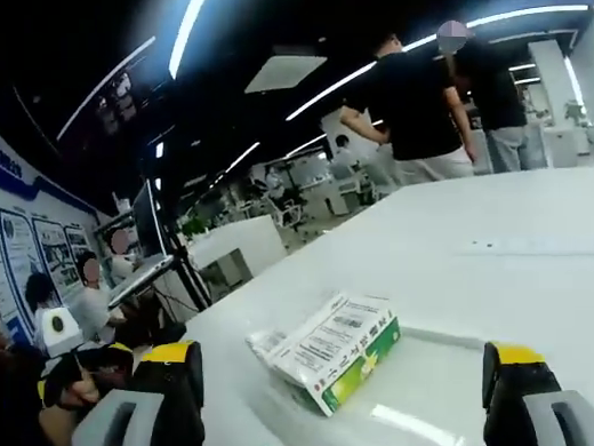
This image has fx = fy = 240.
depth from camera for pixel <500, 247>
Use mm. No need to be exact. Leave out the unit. 283
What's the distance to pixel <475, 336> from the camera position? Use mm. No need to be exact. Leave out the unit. 172
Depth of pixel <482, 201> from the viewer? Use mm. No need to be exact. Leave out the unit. 486
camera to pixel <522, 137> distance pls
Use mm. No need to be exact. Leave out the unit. 894
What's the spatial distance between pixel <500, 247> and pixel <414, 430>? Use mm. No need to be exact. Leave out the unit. 317
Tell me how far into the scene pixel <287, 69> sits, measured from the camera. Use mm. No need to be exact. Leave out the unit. 2877
